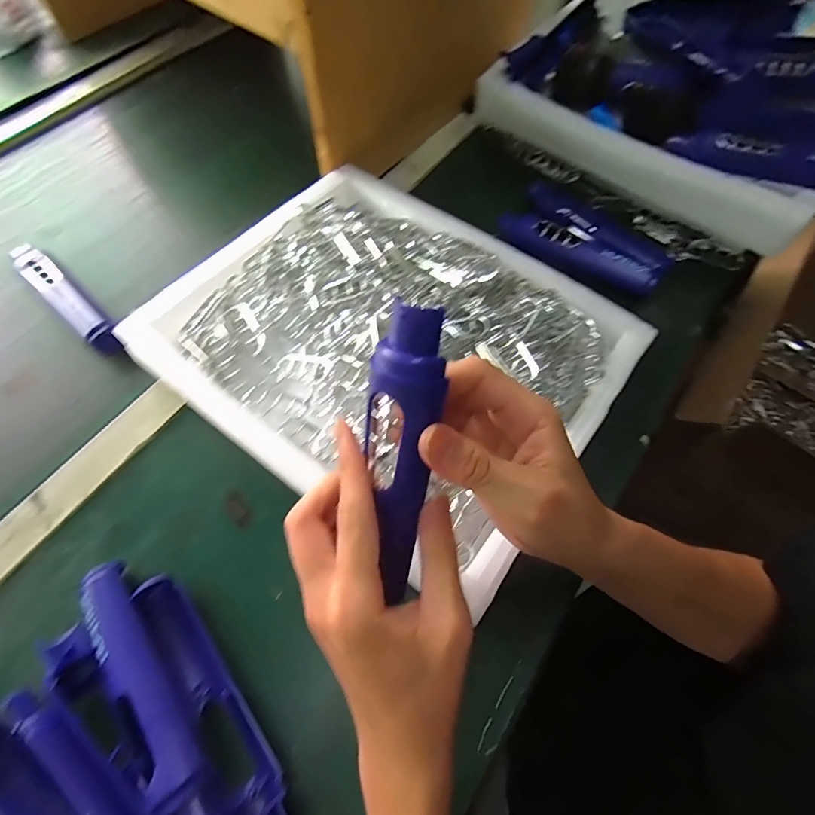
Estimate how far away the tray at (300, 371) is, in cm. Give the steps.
Opposite edges: (116, 325), (509, 572)
Physical size ~ 38.2 cm
Size in pixels = sqrt((509 - 116)**2 + (572 - 325)**2) = 464 px
Focal length ~ 440 px
Depth = focal length * physical size / size in pixels = 440 * 38.2 / 464 = 36.2 cm
